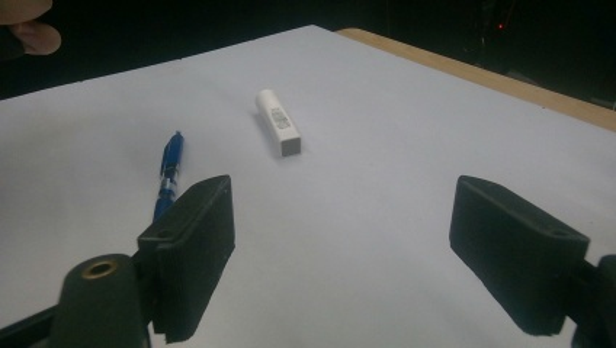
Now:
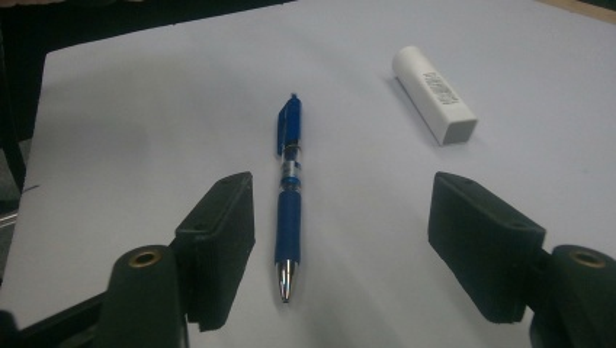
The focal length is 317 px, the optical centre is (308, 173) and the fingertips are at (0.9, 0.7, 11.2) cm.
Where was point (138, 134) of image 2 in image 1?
[47, 175]
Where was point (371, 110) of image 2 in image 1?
[237, 138]
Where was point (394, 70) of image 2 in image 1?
[257, 106]
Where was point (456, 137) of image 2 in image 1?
[290, 150]
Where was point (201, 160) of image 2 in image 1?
[100, 187]
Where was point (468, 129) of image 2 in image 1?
[297, 144]
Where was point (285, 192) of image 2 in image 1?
[161, 199]
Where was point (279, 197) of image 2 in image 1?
[156, 203]
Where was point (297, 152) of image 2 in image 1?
[174, 173]
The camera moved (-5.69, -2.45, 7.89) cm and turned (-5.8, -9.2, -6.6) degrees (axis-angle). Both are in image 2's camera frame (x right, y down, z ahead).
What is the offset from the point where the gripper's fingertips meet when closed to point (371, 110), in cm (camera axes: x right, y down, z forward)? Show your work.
Same point in image 1: (237, 138)
Lens distortion: small
Without the rotation = (237, 138) rotated by (5.8, 9.2, 6.6) degrees = (294, 101)
Shift in x = 294 - 371 = -77 px
Pixels from centre = 294 - 308 = -14 px
Depth = (focal length * move right - pixels from centre * move ahead) / shift = (317 * (-5.69) - (-14) * 7.89) / (-77) = (-1803.73 - (-110.46)) / (-77) = -1693.27 / (-77) = 22.0 cm
Right of the camera = (x - centre x) * depth / focal length = (371 - 308) * 22.0 / 317 = 4.4 cm
Down from the camera = (y - centre y) * depth / focal length = (110 - 173) * 22.0 / 317 = -4.4 cm
Offset = (right, down, depth) - fingertips = (4.4, -4.4, 22.0) - (0.9, 0.7, 11.2) = (3.5, -5.1, 10.8) cm
If I closed now, would that point be between the fingertips? no
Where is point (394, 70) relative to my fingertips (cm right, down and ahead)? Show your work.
Same point in image 1: (257, 106)
Lens distortion: small
Without the rotation = (257, 106) rotated by (5.8, 9.2, 6.6) degrees = (318, 70)
Shift in x = 318 - 394 = -76 px
Pixels from centre = 318 - 308 = 10 px
Depth = (focal length * move right - pixels from centre * move ahead) / shift = (317 * (-5.69) - 10 * 7.89) / (-76) = (-1803.73 - 78.9) / (-76) = -1882.63 / (-76) = 24.8 cm
Right of the camera = (x - centre x) * depth / focal length = (394 - 308) * 24.8 / 317 = 6.7 cm
Down from the camera = (y - centre y) * depth / focal length = (70 - 173) * 24.8 / 317 = -8.1 cm
Offset = (right, down, depth) - fingertips = (6.7, -8.1, 24.8) - (0.9, 0.7, 11.2) = (5.8, -8.8, 13.6) cm
If I closed now, would that point be between the fingertips? no
